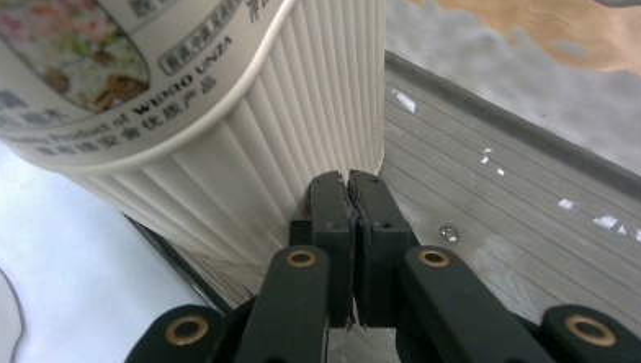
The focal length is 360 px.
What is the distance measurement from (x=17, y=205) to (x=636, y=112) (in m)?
0.300

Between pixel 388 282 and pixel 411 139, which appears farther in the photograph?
pixel 411 139

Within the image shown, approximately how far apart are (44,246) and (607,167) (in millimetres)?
275

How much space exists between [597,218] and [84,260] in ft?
0.778

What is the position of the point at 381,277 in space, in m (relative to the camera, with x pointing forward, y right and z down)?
(0.077, 0.013, 0.021)

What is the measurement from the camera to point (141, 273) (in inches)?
6.57

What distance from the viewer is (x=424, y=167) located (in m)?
0.172

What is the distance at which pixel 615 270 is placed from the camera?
142mm

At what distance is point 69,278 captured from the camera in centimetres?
17.1

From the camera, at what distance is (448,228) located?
158 millimetres

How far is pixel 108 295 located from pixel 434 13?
0.666ft

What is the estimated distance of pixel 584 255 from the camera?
0.146m

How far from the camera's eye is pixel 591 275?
142mm

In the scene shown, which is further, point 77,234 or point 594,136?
point 77,234

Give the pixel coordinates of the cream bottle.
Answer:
(188,98)

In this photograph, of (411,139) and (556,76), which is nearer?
(556,76)

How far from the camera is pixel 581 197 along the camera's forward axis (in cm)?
15.6

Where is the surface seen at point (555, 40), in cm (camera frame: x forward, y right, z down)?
(13.9, 9.1, -5.5)
